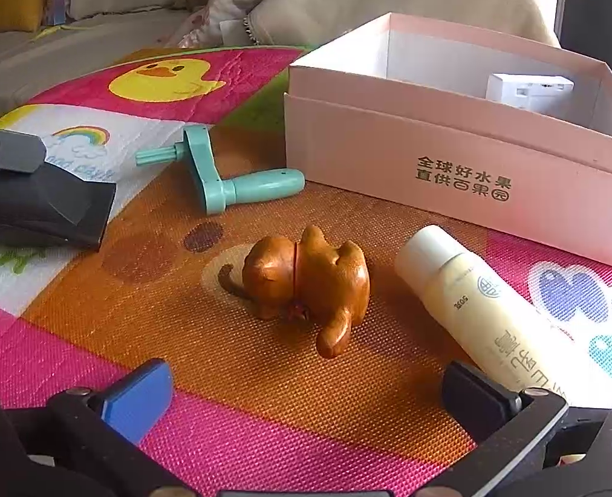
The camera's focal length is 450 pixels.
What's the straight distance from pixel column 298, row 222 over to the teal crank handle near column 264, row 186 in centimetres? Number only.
2.7
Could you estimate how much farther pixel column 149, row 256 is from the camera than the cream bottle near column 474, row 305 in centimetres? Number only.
5.5
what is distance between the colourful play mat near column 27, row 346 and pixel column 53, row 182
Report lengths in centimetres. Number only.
8.0
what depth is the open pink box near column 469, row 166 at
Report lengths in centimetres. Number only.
21.0
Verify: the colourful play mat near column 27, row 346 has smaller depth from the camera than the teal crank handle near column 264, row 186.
yes
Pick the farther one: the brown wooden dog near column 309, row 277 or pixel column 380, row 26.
pixel column 380, row 26
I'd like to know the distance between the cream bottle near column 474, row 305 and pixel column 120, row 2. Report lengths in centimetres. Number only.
145.9
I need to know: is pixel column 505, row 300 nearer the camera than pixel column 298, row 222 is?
yes
